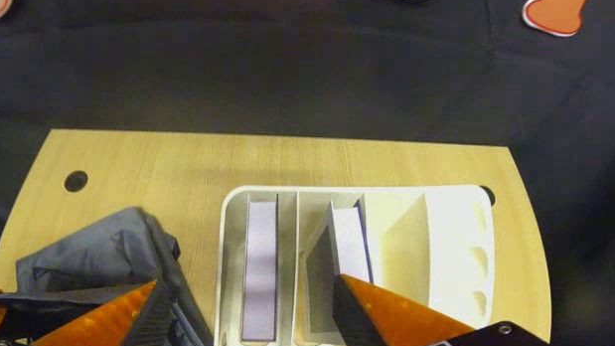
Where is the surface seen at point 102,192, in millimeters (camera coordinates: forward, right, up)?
(521, -389, -49)

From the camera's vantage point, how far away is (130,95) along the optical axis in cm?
47.9

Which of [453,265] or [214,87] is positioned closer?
[453,265]

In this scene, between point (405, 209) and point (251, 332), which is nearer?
point (251, 332)

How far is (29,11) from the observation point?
0.26 metres

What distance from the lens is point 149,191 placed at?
21.27 inches

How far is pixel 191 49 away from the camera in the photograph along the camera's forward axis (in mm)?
392

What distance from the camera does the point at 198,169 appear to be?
58.3 centimetres

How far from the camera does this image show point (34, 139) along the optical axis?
549 mm

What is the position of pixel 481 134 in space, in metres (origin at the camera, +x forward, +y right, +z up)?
(0.655, 0.409, 0.090)

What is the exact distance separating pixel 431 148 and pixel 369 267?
19.31 inches

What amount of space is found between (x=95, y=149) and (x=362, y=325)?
674mm

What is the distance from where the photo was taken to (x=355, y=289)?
0.442ft

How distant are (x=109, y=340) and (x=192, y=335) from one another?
0.36 metres

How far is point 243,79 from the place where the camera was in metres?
0.46

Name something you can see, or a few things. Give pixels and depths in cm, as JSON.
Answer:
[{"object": "bookshelf", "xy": [454, 246], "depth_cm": 37.1}, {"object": "black cloth wall", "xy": [245, 77], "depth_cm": 45.9}, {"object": "wooden table", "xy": [156, 166], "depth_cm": 57.5}]

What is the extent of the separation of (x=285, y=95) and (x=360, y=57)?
150mm

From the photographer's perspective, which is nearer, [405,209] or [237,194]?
[237,194]
